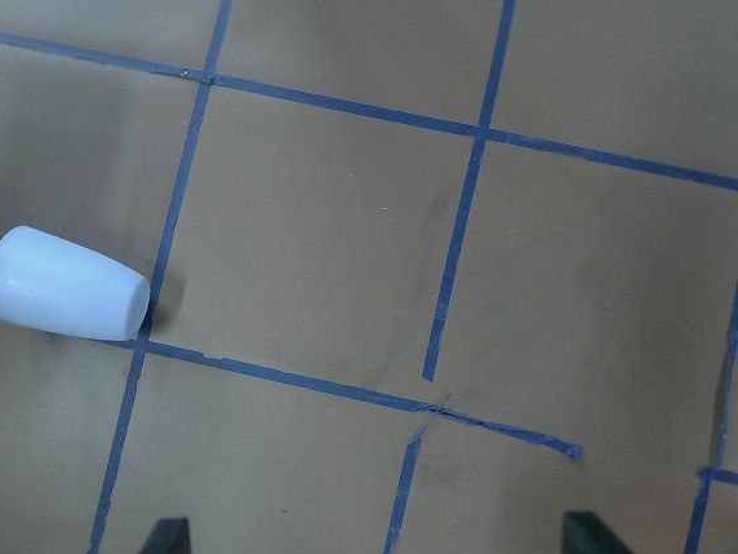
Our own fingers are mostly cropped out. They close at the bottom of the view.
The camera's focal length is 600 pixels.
Give me the side offset to the cup at 48,283, measured from the fingertips.
[1] right 22.5 centimeters
[2] left 22.5 centimeters
2

wrist camera: gripper needs up or down to point at the cup at 48,283?
[1] down
[2] up
2

gripper pushed 20 centimeters where it points... still short of the cup at 48,283?
[1] No
[2] Yes
2

